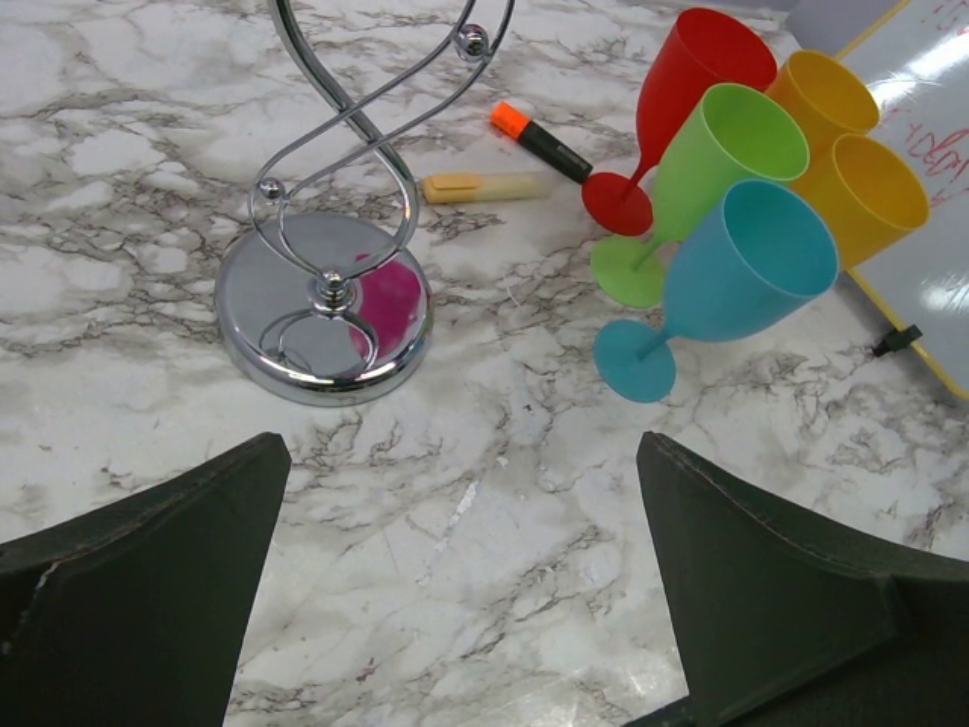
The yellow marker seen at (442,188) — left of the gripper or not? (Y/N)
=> Y
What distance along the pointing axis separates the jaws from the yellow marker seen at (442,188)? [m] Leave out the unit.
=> 0.34
